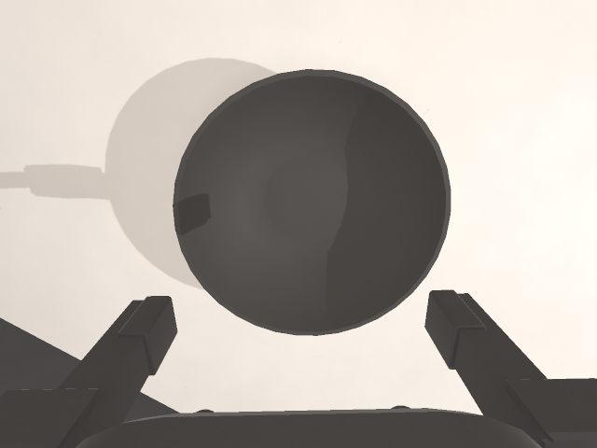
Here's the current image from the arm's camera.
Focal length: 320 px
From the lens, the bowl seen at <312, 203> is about 22.9 centimetres away.
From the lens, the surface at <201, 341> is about 27.2 centimetres away.
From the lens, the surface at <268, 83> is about 16.0 centimetres away.
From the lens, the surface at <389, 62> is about 20.4 centimetres away.
